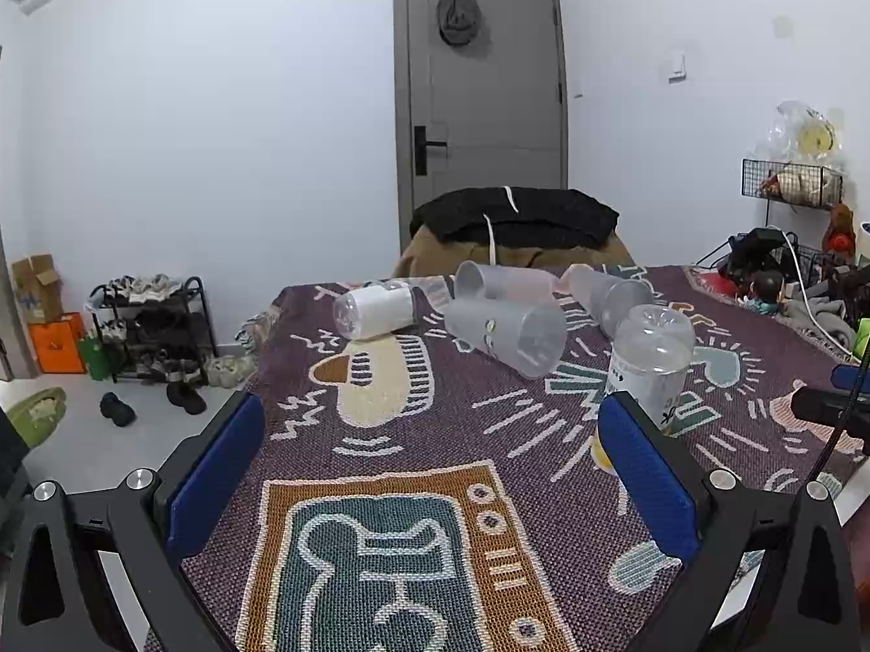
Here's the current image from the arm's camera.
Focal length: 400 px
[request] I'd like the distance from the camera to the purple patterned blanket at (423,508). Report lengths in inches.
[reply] 10.0 inches, roughly.
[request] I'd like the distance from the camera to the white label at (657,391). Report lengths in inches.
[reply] 9.2 inches, roughly.
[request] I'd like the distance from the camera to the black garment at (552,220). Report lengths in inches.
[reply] 35.7 inches, roughly.
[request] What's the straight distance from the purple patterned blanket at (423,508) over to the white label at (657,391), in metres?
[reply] I'd say 0.185 metres.
